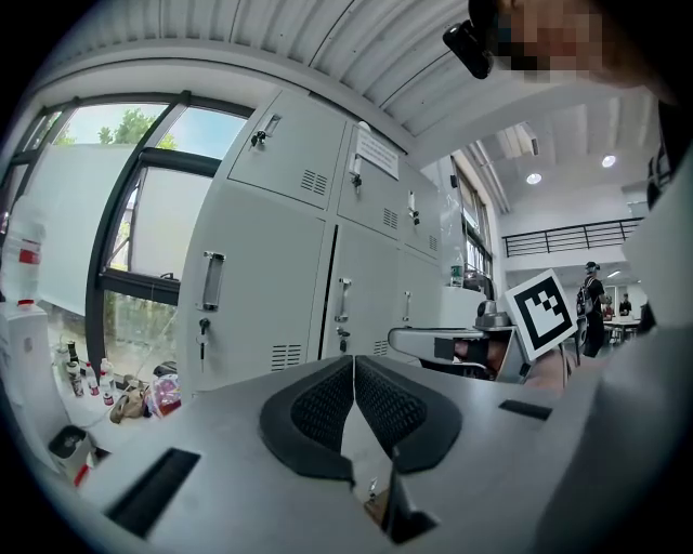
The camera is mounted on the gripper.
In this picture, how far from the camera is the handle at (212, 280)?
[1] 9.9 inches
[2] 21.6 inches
[1] 9.9 inches
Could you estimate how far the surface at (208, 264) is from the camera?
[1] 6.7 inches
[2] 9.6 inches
[2] 9.6 inches
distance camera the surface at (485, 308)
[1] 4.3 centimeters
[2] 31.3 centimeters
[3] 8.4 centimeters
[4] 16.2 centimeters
[4] 16.2 centimeters
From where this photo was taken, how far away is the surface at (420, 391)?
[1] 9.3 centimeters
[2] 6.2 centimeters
[2] 6.2 centimeters
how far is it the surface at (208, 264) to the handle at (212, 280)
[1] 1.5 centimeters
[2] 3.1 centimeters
[2] 3.1 centimeters
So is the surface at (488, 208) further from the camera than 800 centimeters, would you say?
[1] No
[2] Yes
[1] No
